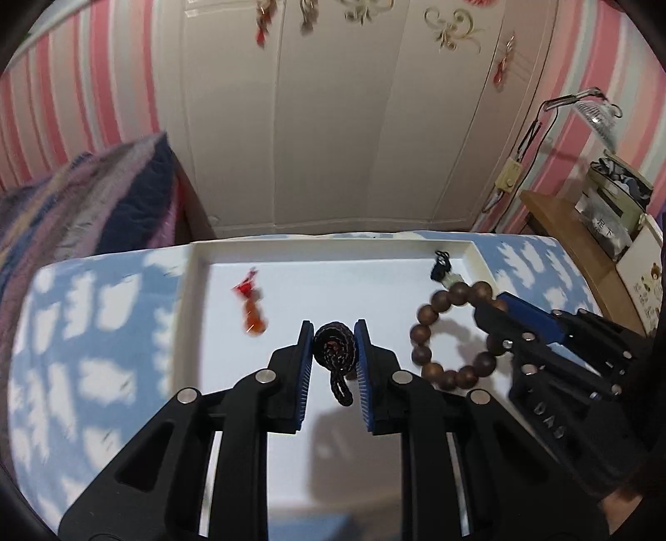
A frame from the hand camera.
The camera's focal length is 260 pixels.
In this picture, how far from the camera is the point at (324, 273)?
268 millimetres

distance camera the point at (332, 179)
1018 millimetres

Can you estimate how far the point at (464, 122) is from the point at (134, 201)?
1263 millimetres

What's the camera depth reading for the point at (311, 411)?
182 millimetres

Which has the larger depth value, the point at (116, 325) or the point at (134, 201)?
The point at (134, 201)

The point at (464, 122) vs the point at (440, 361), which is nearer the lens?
The point at (440, 361)

